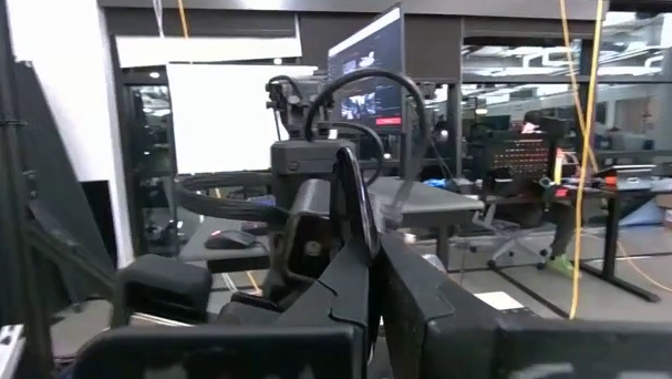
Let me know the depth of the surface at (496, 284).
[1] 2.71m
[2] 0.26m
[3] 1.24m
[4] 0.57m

1

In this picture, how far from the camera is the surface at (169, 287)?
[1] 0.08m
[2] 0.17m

2

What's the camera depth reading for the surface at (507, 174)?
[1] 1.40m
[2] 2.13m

2

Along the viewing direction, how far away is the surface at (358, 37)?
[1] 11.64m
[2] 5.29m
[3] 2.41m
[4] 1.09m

4

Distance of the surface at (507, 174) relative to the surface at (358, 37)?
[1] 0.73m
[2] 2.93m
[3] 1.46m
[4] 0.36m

3

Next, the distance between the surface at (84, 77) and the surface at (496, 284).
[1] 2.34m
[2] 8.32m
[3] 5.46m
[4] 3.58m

4

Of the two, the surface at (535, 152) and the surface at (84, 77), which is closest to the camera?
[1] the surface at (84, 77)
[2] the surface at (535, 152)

2

